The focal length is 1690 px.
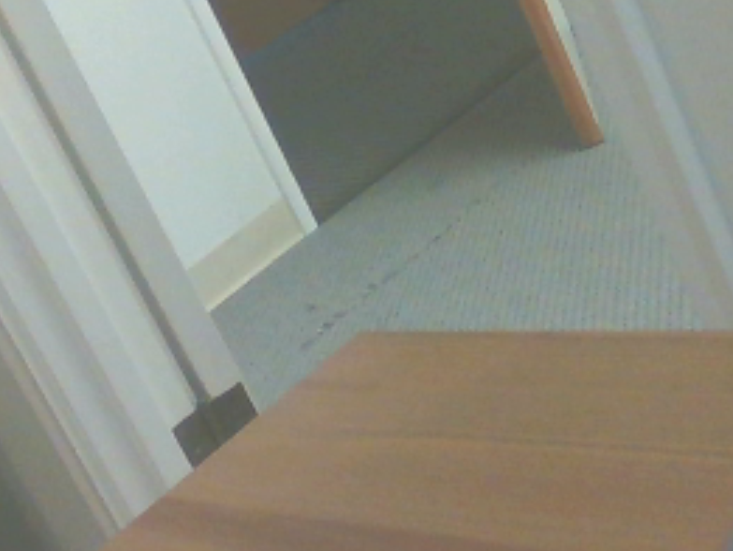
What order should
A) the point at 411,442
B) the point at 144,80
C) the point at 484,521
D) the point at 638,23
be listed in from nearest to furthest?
1. the point at 484,521
2. the point at 411,442
3. the point at 638,23
4. the point at 144,80

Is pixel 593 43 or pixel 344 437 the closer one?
pixel 344 437

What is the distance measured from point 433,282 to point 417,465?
284.9 cm

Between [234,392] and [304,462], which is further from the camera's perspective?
[234,392]

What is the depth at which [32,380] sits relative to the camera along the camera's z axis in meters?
2.02

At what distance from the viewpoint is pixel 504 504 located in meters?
0.61

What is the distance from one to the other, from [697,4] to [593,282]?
2.12 metres

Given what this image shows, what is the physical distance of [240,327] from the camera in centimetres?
378.9

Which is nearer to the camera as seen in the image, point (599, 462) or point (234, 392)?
point (599, 462)

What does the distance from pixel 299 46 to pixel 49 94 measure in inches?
136.92

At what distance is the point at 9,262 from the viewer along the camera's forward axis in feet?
6.57

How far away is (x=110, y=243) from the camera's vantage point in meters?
2.12

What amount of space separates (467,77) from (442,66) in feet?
0.50

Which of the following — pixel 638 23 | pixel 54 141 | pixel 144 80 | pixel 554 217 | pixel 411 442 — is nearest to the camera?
pixel 411 442

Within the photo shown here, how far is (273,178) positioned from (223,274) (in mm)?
297

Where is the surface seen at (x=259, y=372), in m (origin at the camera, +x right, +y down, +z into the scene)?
(-0.219, 0.200, 3.482)

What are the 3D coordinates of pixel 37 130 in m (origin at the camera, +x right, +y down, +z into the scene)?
(-0.403, -0.178, 2.068)

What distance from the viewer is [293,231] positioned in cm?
425.4

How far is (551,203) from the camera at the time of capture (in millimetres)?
3619

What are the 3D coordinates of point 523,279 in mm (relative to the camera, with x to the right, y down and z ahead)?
(303, 8, 3291)

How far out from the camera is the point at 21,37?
2054 millimetres

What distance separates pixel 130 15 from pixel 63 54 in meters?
1.92

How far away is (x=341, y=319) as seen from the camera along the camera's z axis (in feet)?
11.66
